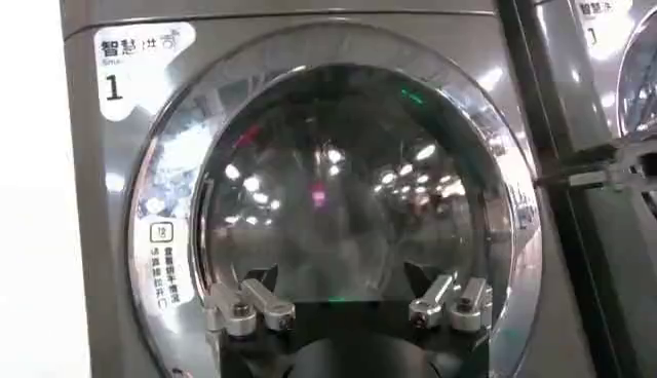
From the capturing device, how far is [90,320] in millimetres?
390

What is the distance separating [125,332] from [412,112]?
464 mm

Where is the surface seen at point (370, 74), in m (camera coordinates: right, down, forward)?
(0.056, -0.164, 0.468)

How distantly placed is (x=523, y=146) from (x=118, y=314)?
612mm

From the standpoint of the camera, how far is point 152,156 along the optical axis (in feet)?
1.307

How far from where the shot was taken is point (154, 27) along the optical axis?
43.3 centimetres

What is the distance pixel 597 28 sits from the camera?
0.603 metres

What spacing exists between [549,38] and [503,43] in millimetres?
85

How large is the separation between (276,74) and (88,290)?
13.70 inches

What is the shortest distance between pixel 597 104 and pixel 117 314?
2.591 feet

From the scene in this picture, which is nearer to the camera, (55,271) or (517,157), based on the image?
(55,271)

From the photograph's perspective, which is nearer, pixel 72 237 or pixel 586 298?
pixel 72 237

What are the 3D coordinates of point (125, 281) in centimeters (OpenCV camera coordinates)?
(-23.7, 10.3, 39.1)

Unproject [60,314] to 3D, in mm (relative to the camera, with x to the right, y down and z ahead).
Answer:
(-311, 140, 388)

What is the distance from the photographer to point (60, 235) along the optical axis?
0.401 meters

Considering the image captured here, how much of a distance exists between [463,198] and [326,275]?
236 millimetres

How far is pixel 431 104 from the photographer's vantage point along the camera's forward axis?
0.489m

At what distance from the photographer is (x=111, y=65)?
0.419 m

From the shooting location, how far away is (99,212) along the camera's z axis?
0.402 meters

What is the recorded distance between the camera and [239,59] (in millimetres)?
443
